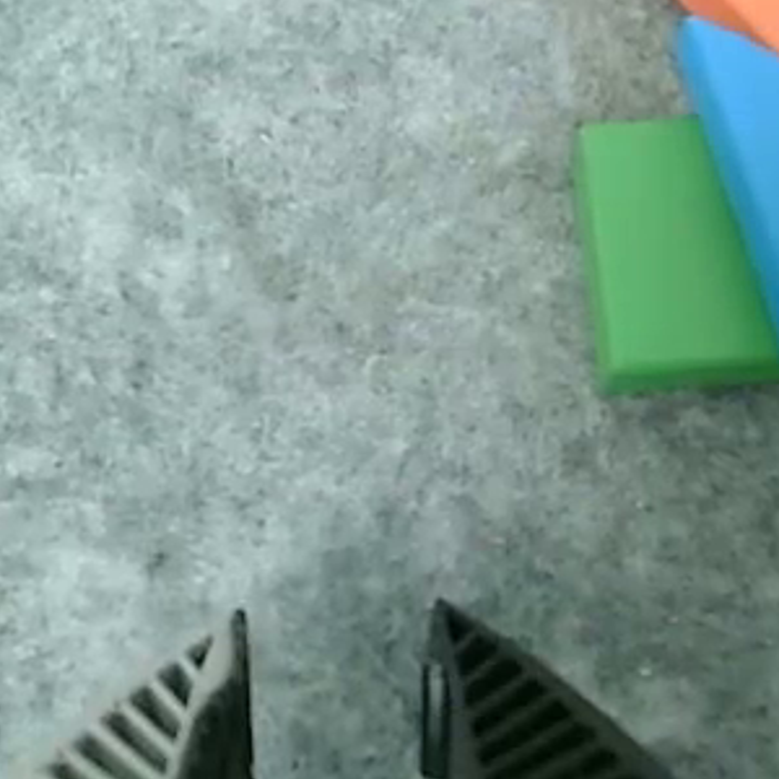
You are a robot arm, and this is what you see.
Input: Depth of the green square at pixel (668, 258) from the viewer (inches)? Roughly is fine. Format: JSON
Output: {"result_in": 6}
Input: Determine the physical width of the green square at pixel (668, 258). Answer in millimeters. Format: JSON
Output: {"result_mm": 19}
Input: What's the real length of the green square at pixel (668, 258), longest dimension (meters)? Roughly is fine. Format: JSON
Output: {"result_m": 0.03}
